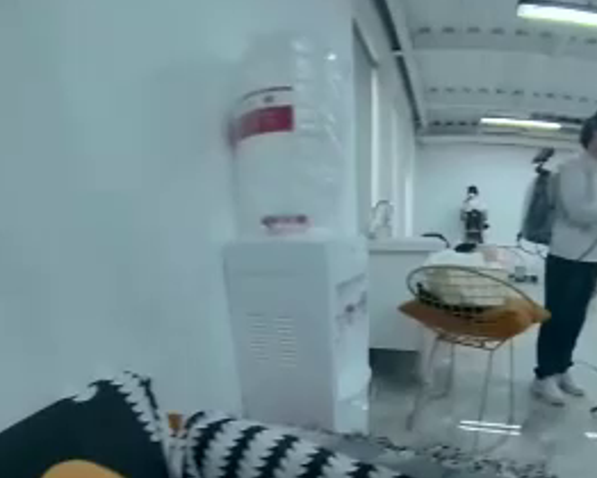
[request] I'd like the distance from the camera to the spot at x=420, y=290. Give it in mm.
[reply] Close to 1372 mm.
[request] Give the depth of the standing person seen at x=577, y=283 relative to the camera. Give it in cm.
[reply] Close to 145.5 cm.
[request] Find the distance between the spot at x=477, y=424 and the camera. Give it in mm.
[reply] The depth is 1321 mm.
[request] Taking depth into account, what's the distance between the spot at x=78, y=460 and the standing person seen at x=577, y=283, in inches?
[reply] They're about 80.5 in apart.
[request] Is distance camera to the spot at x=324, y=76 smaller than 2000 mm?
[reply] yes
